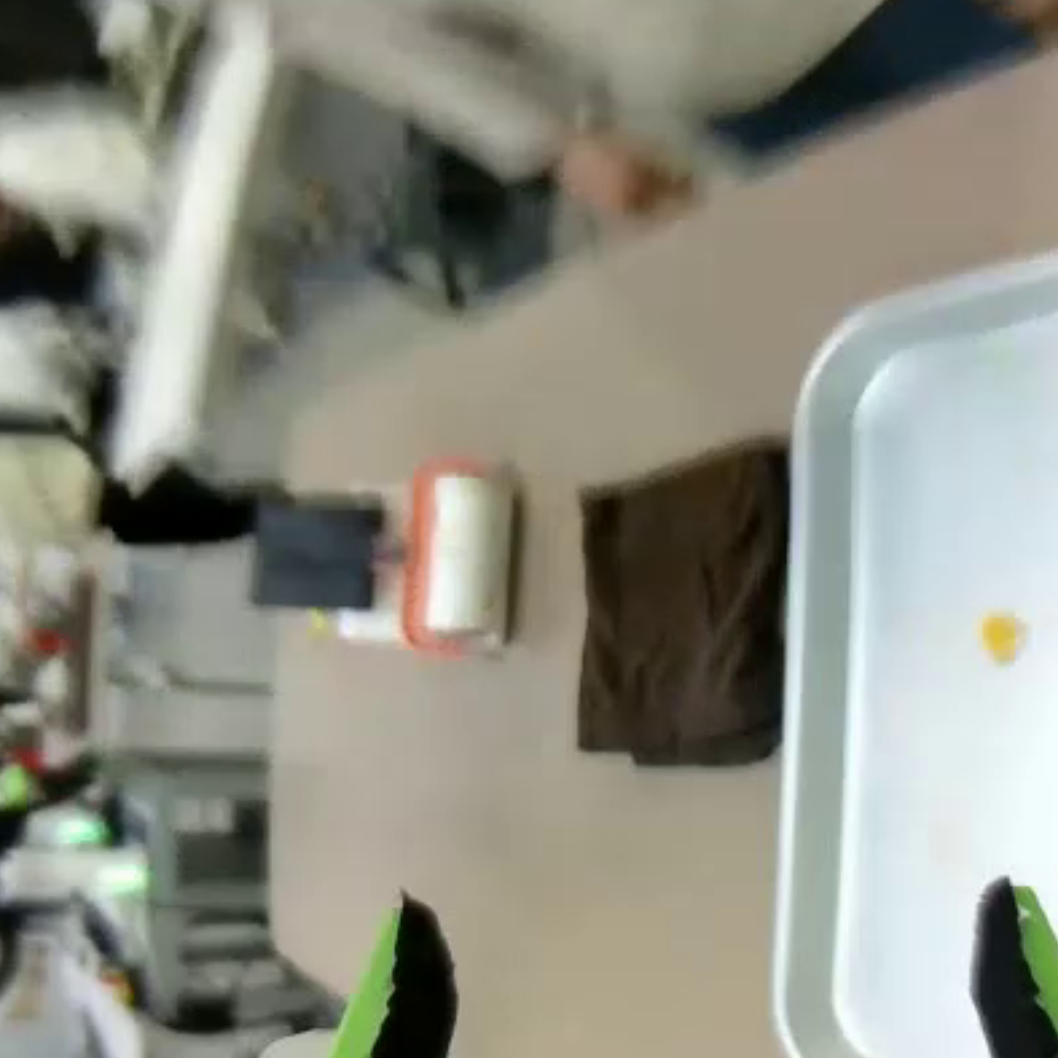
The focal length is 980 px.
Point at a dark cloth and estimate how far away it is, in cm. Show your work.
Location: (686, 546)
Edges: (679, 764), (687, 466)
Size in the image = √((687 - 679)² + (764 - 466)²) = 298 px
Physical size ≈ 15.8 cm
Distance = focal length · physical size / size in the image = 980 · 15.8 / 298 = 52.0 cm
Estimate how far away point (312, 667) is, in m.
0.920
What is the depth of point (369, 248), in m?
2.180
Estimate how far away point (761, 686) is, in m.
0.464
